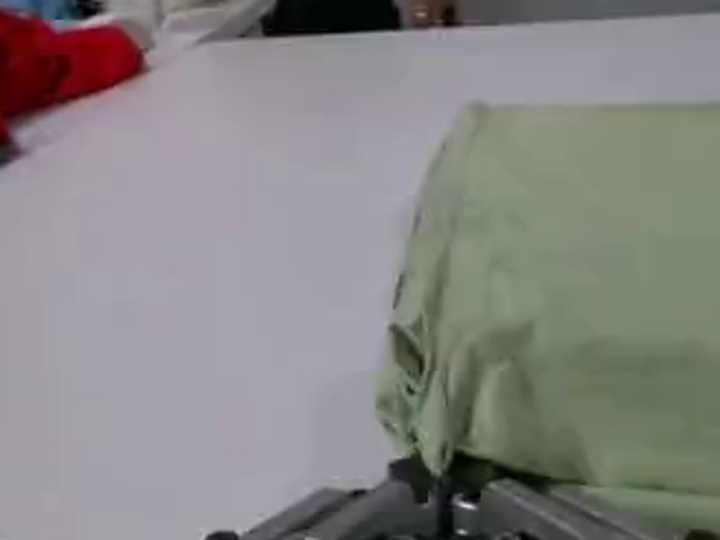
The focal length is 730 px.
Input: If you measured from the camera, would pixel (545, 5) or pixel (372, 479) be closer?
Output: Checking pixel (545, 5) against pixel (372, 479), the one with less depth is pixel (372, 479).
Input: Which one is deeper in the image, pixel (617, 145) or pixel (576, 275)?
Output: Comparing pixel (617, 145) and pixel (576, 275), the more distant object is pixel (617, 145).
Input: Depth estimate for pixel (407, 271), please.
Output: The photo places pixel (407, 271) at a depth of 31.7 centimetres.
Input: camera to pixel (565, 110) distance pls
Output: The scene depth at pixel (565, 110) is 44.6 centimetres.
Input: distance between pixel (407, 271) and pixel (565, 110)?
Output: The distance from pixel (407, 271) to pixel (565, 110) is 19.4 centimetres.
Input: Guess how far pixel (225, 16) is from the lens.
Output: The camera sees pixel (225, 16) at a depth of 87.7 centimetres.
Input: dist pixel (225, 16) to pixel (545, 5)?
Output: The distance from pixel (225, 16) to pixel (545, 5) is 121.8 centimetres.
